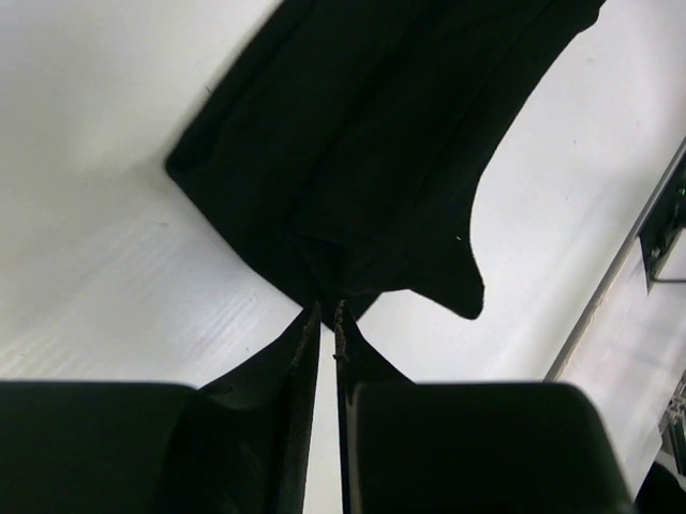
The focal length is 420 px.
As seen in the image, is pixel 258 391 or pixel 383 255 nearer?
pixel 258 391

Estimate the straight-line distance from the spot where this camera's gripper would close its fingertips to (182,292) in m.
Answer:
0.090

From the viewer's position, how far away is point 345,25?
21.8 centimetres

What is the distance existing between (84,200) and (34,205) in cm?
1.7

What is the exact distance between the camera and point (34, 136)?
15.7 centimetres

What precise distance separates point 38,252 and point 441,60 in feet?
0.779

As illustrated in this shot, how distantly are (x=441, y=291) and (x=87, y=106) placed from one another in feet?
0.787

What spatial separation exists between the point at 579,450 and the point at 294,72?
0.212m

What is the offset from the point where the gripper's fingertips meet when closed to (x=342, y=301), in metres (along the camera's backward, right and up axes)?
(-0.106, 0.006, -0.008)

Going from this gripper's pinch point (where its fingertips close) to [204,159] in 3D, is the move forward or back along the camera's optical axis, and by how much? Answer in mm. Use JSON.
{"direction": "forward", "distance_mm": 44}

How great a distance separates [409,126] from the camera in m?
0.255

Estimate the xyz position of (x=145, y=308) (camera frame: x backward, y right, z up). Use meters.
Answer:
(-0.194, -0.092, -0.022)

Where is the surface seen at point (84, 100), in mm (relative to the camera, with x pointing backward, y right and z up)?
(-164, -102, 63)

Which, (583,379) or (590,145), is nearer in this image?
(590,145)

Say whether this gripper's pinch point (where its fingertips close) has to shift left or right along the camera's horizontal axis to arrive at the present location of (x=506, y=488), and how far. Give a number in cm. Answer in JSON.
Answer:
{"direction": "right", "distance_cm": 1.7}

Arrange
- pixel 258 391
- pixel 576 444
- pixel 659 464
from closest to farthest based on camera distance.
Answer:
1. pixel 576 444
2. pixel 258 391
3. pixel 659 464

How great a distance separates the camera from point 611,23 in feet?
1.261

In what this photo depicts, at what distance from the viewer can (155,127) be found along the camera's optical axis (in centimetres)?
18.1

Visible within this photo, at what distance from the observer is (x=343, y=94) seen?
228mm

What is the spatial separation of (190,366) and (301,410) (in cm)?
13.6

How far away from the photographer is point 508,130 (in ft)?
1.071

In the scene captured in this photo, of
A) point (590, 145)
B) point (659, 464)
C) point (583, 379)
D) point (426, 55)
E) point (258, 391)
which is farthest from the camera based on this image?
point (659, 464)

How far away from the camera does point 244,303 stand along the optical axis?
224 millimetres

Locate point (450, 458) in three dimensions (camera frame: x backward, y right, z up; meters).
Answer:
(-0.030, 0.008, -0.014)

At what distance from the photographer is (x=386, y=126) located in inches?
9.65

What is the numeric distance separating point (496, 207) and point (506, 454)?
334 millimetres

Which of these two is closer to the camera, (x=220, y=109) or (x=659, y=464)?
(x=220, y=109)
